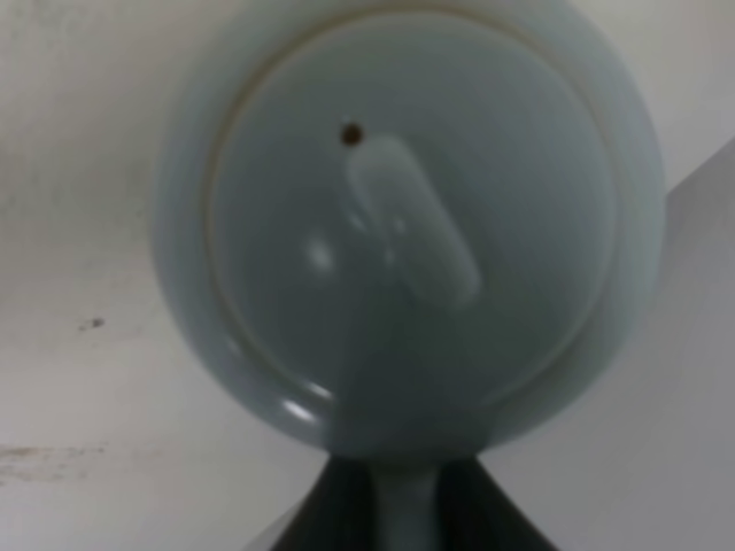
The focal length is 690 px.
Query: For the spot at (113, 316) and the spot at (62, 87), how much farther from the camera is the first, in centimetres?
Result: That's about 9.7 cm.
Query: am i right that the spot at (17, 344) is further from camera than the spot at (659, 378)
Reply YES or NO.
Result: NO.
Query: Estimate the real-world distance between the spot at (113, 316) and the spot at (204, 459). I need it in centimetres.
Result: I'd say 19.0 cm.
